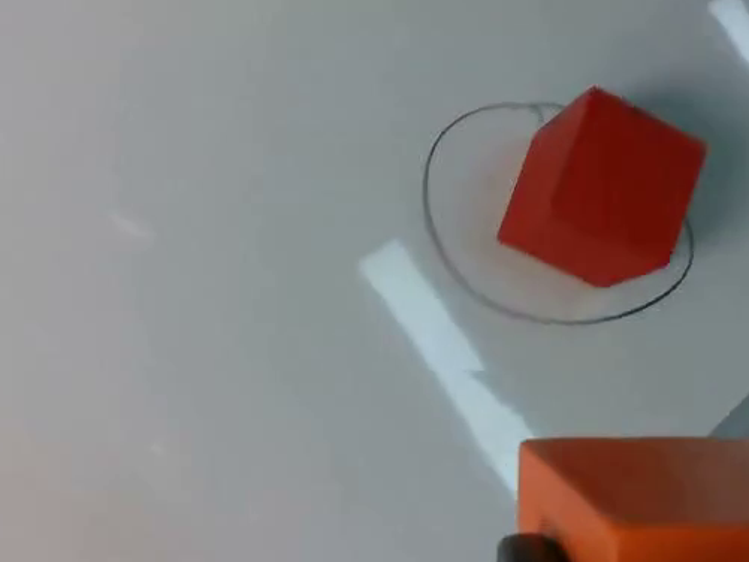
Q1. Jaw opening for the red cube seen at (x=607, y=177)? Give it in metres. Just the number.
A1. 0.067

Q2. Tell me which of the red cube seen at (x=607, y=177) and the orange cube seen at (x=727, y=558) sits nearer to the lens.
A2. orange cube

